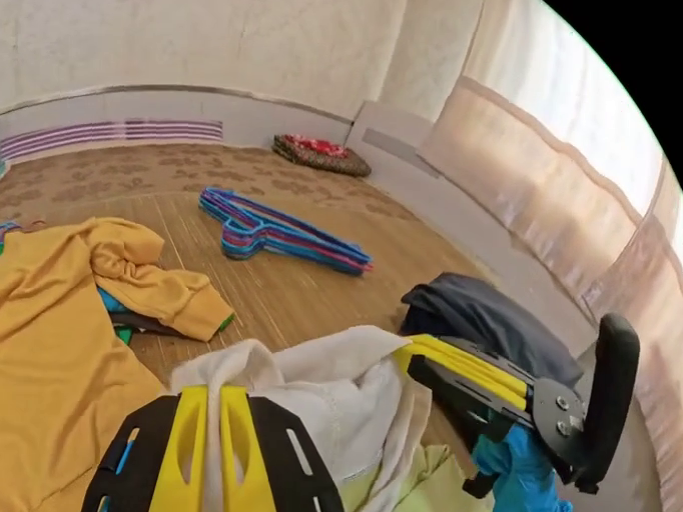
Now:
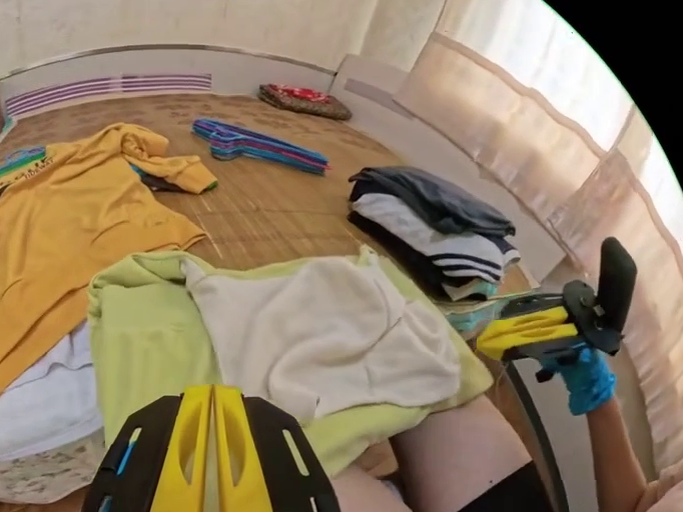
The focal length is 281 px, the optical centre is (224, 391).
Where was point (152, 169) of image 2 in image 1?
[139, 302]
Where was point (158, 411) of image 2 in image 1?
on the gripper
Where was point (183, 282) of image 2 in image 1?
out of view
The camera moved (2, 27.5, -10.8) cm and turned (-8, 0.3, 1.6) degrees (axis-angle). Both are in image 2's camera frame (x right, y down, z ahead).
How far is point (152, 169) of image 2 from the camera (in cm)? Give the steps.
Match in image 1: (139, 302)
Lens distortion: too large to triangulate
Depth ≈ 44.8 cm
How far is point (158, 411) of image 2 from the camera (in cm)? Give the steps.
Match in image 1: it moves with the camera, so can't triangulate
Depth ≈ 10.4 cm
